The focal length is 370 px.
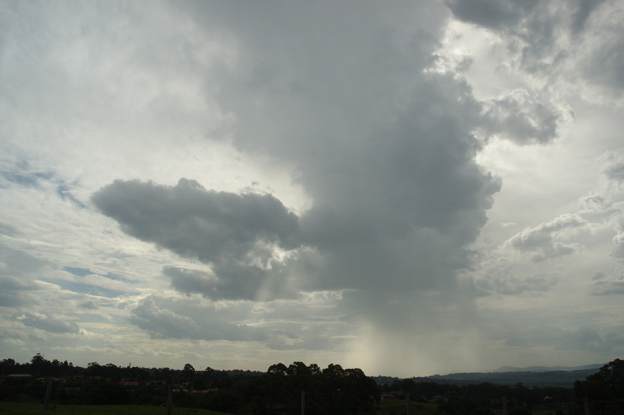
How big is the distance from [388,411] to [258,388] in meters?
12.9

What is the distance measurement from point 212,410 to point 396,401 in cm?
2297

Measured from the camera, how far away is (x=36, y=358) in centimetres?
7024

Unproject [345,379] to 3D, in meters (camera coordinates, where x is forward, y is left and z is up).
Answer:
(40.98, -3.80, -19.33)

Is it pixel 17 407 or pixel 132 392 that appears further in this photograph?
pixel 132 392

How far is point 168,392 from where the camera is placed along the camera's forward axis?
16.6 m

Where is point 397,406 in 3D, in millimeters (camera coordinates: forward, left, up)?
(34168, -7992, -18655)

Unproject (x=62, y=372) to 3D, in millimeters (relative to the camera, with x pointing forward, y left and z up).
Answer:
(60804, 40355, -26969)

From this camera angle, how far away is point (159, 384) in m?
42.0

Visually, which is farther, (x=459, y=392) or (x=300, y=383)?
(x=459, y=392)

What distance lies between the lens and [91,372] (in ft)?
211

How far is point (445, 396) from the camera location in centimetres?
5070

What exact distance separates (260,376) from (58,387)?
19776 millimetres

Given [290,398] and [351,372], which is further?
[351,372]

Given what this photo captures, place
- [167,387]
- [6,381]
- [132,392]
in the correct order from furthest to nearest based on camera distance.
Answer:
[132,392] > [6,381] > [167,387]

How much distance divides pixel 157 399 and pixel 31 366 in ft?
169

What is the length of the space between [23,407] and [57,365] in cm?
6416

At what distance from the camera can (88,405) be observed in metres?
25.1

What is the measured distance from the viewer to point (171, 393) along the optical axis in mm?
16497

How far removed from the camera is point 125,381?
2057 inches

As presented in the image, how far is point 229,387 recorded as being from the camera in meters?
38.8

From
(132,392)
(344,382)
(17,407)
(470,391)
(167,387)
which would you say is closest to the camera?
(167,387)

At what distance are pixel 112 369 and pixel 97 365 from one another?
153 inches
